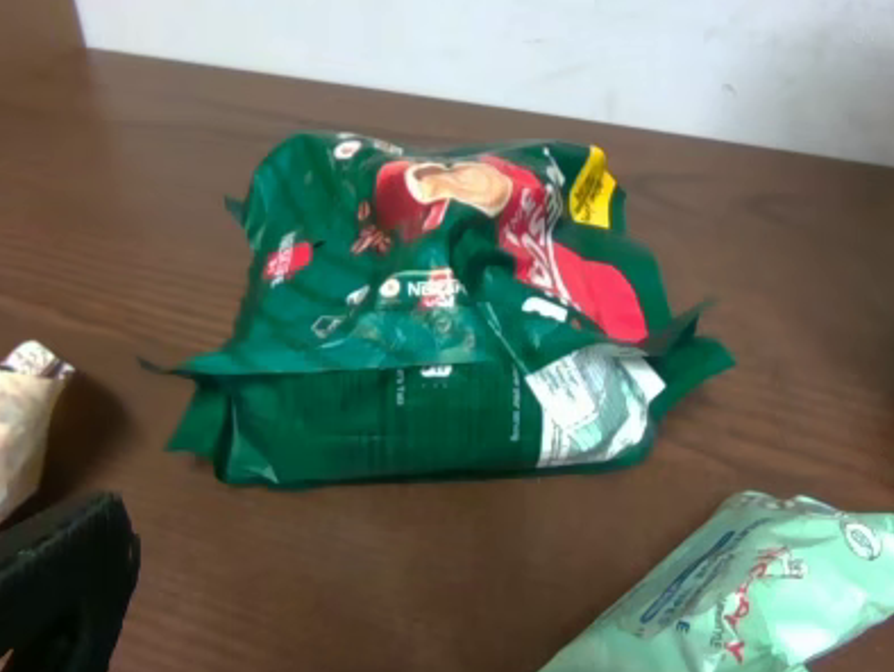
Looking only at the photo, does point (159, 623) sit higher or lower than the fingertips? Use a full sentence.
In the photo, point (159, 623) appears lower than the fingertips.

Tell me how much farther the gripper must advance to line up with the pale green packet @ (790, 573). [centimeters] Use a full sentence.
Along the gripper's pointing direction, the pale green packet @ (790, 573) lies ahead of the fingertips by 8.4 cm.

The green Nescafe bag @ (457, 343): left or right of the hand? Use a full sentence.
Horizontally, the green Nescafe bag @ (457, 343) is offset from the gripper to the left.

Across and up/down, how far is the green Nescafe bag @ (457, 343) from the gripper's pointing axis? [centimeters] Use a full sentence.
To line the gripper up with the green Nescafe bag @ (457, 343) in its own frame, it should move 1.2 cm to the left and 7.1 cm down.

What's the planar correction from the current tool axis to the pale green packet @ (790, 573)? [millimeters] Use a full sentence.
To line the gripper up with the pale green packet @ (790, 573) in its own frame, it should move 88 mm to the right and 101 mm down.

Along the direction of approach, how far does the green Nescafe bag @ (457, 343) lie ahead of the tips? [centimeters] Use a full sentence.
Along where the gripper points, the separation between its tips and the green Nescafe bag @ (457, 343) is 16.5 cm.

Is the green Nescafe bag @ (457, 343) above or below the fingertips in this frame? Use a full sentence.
The green Nescafe bag @ (457, 343) appears above the fingertips in the frame.

